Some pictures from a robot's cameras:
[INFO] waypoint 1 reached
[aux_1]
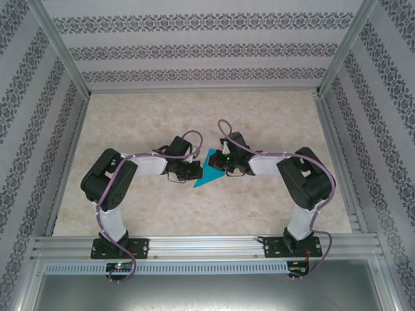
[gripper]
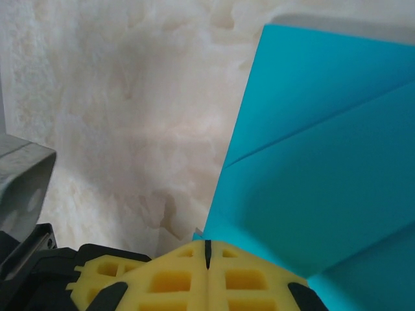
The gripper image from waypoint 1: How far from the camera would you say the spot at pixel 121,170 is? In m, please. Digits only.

0.185

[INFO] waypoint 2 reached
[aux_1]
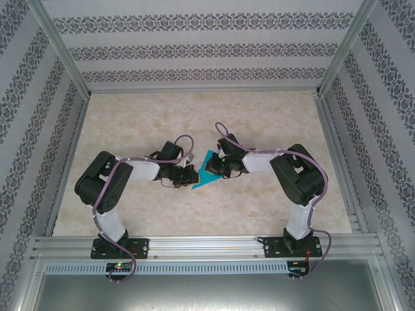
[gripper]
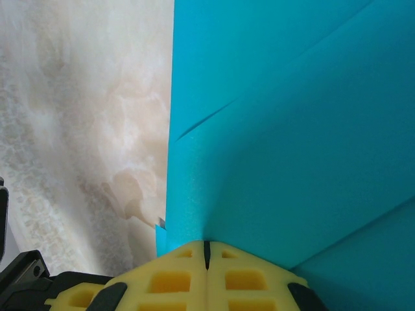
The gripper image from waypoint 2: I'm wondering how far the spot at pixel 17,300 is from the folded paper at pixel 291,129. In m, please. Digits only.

0.144

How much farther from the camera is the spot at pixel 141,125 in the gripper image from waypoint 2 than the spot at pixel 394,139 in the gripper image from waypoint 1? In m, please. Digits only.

0.032

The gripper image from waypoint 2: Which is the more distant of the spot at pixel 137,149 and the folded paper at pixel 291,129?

spot at pixel 137,149

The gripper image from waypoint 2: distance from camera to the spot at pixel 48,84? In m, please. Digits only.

0.151

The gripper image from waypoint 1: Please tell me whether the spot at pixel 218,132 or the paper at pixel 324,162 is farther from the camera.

spot at pixel 218,132

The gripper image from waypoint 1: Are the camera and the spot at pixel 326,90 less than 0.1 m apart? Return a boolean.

true

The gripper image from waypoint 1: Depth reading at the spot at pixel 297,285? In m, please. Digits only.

0.062

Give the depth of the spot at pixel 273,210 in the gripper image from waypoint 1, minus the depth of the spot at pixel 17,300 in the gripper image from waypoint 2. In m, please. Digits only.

-0.021

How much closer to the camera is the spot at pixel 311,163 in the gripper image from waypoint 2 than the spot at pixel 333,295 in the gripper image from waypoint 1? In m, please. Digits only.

0.027

